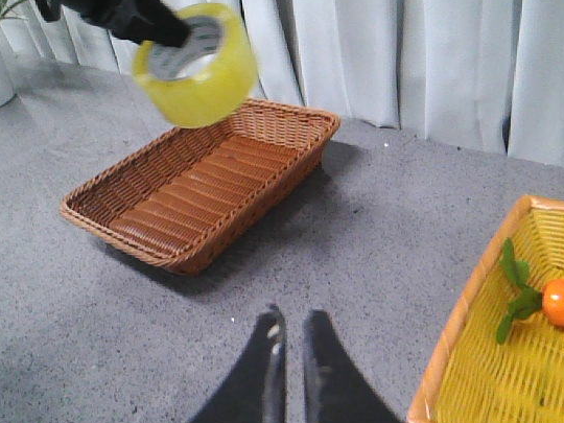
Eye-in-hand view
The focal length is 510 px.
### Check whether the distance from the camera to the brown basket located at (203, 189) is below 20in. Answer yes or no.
No

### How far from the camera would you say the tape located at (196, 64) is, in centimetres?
About 45.9cm from the camera.

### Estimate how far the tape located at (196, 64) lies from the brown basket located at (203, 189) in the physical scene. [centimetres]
Roughly 28.3cm.

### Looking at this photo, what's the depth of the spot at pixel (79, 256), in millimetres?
The depth is 673mm.

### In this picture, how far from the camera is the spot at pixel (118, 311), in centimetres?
I'd say 58.1cm.

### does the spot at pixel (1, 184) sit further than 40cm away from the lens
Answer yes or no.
Yes

